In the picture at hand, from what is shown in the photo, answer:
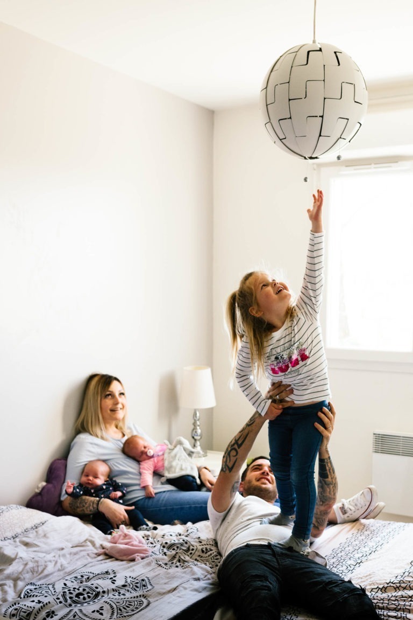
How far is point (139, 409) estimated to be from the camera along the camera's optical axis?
3.84 meters

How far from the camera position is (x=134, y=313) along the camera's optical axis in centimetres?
379

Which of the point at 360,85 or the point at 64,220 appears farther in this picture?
the point at 64,220

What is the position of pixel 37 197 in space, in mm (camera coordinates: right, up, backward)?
(-832, 555, -3084)

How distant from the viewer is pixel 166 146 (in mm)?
4051

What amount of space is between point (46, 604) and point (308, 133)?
5.39 feet

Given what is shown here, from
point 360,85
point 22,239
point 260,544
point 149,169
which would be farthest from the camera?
point 149,169

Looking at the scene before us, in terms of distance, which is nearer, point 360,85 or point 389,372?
point 360,85

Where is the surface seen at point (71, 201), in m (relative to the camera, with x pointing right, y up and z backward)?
(-0.71, 0.57, -3.30)

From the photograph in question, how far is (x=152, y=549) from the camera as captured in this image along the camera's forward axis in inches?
96.0

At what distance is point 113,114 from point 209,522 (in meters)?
2.27

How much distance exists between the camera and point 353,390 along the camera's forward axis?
407cm

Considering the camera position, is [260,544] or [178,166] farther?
[178,166]

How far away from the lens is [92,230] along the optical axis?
344 cm

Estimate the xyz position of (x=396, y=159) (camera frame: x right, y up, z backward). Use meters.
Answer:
(1.21, 0.96, -3.98)

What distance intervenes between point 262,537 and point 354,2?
219 centimetres

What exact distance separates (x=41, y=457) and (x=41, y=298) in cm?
79

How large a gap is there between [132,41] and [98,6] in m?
0.44

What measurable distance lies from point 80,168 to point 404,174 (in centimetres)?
203

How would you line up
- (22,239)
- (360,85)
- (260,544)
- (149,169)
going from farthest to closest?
(149,169), (22,239), (260,544), (360,85)

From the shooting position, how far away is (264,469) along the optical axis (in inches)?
121

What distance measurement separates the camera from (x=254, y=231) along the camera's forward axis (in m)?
4.41

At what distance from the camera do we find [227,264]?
454 centimetres
